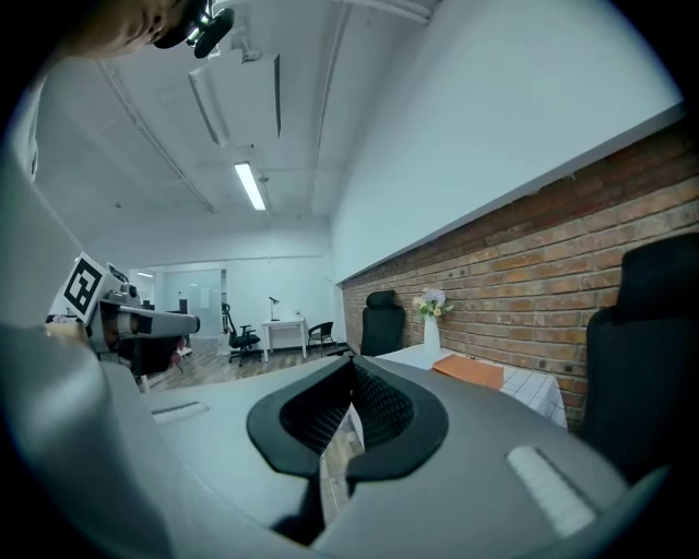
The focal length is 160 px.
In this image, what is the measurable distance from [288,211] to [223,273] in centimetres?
215.0

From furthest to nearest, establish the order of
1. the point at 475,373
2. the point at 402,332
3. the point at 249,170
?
1. the point at 249,170
2. the point at 402,332
3. the point at 475,373

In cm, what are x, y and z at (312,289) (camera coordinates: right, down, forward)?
(-82.3, 33.1, 351.3)

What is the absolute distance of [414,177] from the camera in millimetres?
870

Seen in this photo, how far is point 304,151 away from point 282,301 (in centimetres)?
284.6

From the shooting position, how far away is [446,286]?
2.890 feet

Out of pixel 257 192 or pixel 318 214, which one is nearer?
pixel 257 192

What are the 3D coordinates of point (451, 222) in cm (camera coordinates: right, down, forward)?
(46.3, -24.1, 66.4)

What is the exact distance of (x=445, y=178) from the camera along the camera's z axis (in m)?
0.658

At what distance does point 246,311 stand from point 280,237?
1.819 metres

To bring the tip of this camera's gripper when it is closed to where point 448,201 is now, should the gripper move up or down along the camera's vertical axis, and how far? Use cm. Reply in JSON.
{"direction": "up", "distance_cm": 39.6}

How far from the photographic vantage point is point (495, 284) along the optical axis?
0.587 meters

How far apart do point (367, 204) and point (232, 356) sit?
370.5 centimetres

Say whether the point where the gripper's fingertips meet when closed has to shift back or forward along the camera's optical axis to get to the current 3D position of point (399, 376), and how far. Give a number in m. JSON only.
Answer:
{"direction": "back", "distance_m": 0.033}

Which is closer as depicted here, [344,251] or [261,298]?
[344,251]

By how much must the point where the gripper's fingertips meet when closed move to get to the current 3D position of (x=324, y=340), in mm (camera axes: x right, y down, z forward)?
(-531, 1321, 3172)

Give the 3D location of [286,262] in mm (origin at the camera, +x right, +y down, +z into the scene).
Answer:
(-1421, -271, 3501)

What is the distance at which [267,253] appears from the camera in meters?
3.444

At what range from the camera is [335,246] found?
3.295 meters

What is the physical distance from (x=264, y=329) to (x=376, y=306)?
2563 millimetres

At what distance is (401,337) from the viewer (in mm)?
1363

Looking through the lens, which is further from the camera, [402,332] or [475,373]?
[402,332]

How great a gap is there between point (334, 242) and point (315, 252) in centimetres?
55.6

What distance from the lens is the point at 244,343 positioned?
257.9 cm

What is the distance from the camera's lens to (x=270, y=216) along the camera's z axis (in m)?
3.585

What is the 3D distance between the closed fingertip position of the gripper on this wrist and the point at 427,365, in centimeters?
82.4

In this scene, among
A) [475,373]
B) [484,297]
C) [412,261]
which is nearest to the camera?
[475,373]
